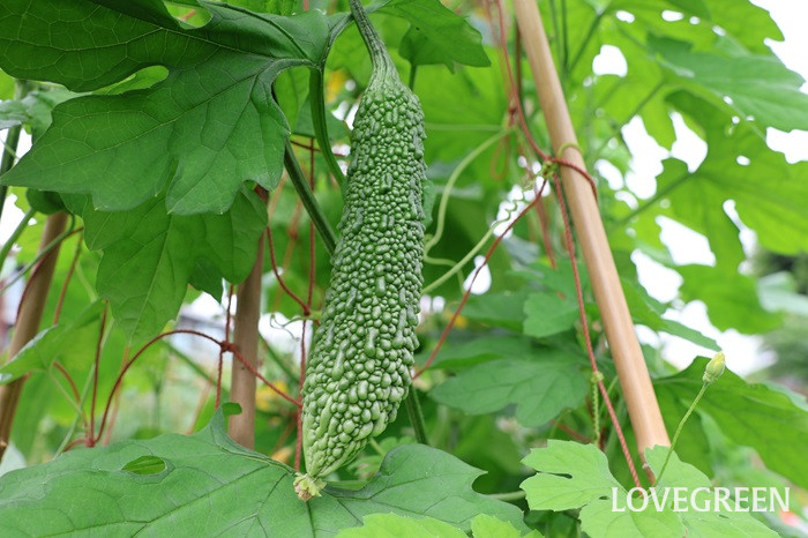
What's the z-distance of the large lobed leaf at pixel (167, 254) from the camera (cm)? 63 cm
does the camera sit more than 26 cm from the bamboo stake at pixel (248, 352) Yes
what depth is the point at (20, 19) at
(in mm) 517 mm
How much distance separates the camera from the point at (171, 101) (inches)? 22 in
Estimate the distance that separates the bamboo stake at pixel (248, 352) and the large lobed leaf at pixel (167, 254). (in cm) 7 cm
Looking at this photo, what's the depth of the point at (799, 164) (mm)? 838 mm
